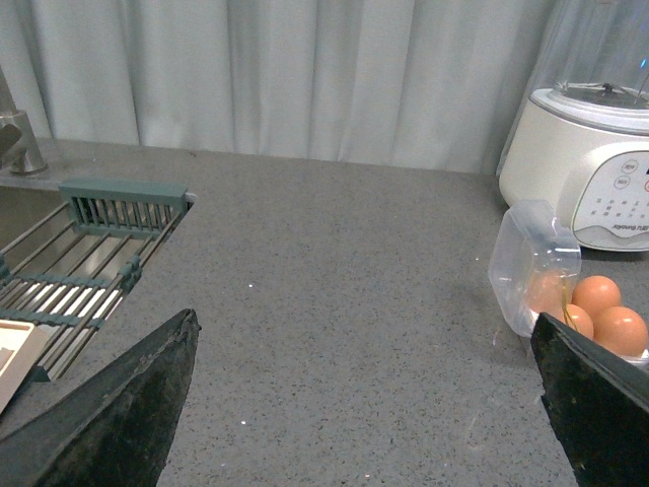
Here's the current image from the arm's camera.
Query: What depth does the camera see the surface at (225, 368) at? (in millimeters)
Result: 345 millimetres
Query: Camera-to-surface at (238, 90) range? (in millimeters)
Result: 711 millimetres
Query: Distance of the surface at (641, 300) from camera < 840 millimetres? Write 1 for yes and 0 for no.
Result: 1
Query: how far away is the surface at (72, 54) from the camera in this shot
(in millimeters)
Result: 693 millimetres
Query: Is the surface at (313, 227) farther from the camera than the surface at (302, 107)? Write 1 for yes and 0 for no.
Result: 0
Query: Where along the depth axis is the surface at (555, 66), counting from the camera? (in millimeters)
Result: 556 millimetres
